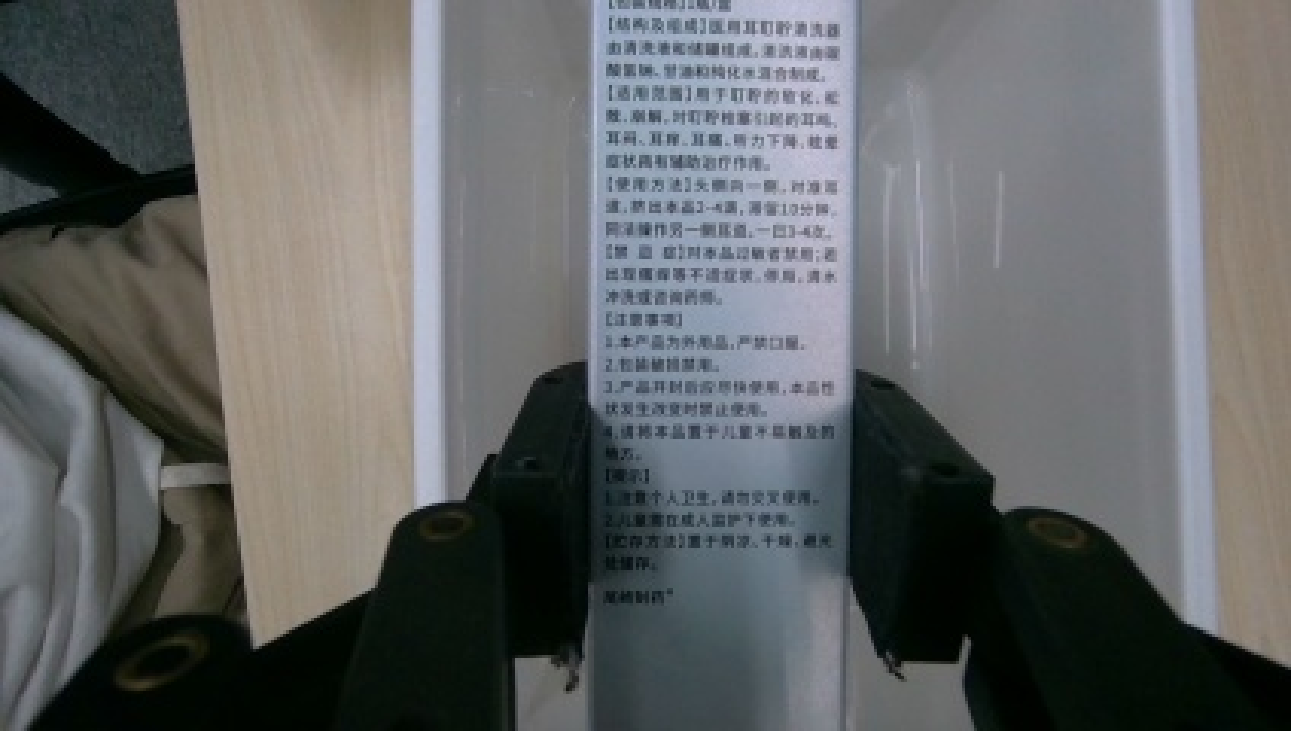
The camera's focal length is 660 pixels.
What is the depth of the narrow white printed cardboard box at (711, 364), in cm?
9.1
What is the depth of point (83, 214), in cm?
47.2
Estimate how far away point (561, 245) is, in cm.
27.7
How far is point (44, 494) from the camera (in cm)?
32.1
